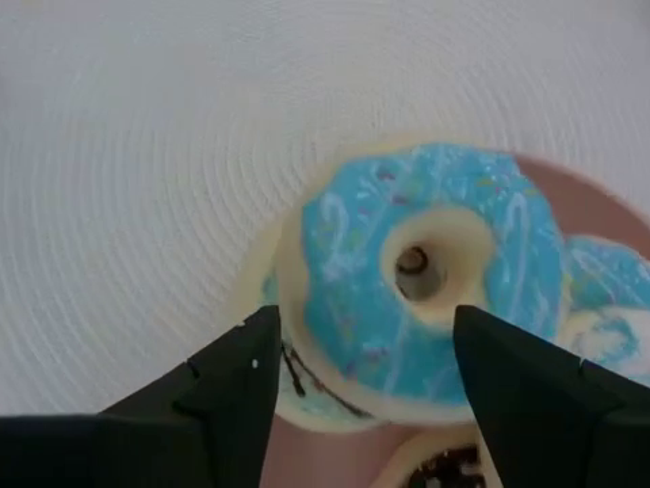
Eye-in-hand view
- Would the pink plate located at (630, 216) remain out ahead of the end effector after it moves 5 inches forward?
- no
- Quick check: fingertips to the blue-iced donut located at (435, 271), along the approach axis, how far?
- 24 millimeters
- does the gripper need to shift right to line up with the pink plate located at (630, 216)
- yes
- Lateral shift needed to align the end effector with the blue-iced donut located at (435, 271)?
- right by 22 millimeters
